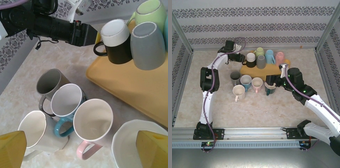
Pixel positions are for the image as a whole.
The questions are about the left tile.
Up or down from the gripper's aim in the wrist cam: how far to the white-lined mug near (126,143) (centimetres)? down by 10.2 centimeters
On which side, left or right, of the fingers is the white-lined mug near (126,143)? right
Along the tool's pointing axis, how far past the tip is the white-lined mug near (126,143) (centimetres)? 8.3 centimeters
